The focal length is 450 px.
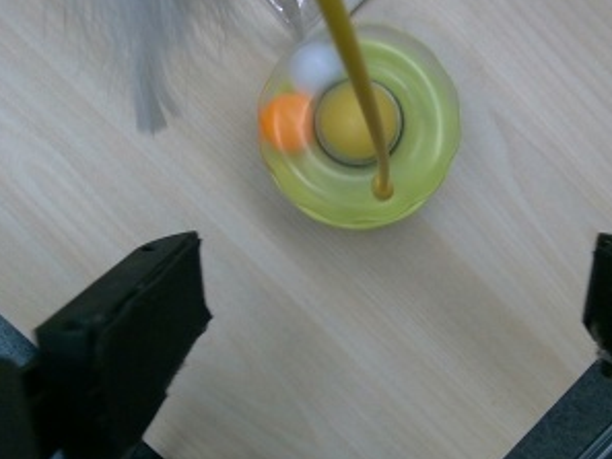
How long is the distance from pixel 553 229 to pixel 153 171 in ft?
0.724

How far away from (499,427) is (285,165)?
193 millimetres

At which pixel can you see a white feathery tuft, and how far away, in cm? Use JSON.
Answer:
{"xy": [141, 40], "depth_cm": 23.8}

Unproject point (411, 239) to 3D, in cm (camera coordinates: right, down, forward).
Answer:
(5.8, 0.6, 24.2)

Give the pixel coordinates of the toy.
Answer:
[363,128]

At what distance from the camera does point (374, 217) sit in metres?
0.195

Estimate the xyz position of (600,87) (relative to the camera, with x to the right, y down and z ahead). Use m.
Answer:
(0.168, -0.081, 0.236)

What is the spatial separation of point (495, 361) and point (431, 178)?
0.124 m

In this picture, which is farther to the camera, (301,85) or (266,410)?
(266,410)

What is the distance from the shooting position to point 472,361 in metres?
0.245

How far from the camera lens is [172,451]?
0.819ft

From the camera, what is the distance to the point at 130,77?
0.239 m

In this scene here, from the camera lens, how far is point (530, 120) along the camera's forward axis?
0.779 ft

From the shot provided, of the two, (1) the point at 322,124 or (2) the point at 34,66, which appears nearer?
(1) the point at 322,124

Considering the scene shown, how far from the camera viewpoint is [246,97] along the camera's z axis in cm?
23.9

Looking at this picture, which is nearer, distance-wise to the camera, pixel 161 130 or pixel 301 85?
pixel 301 85

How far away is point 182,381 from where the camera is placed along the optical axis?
0.811ft

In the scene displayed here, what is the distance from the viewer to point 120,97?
240 mm

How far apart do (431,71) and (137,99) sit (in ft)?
0.490
